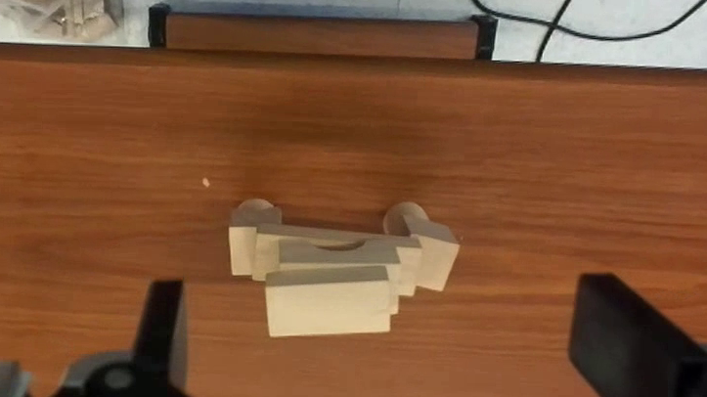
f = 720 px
<question>which one is more distant the reddish-brown table at pixel [75, 134] or pixel [105, 25]
Return JSON.</question>
<answer>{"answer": "pixel [105, 25]"}</answer>
<question>Any pile blocks in view? Return JSON.</question>
<answer>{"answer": true}</answer>
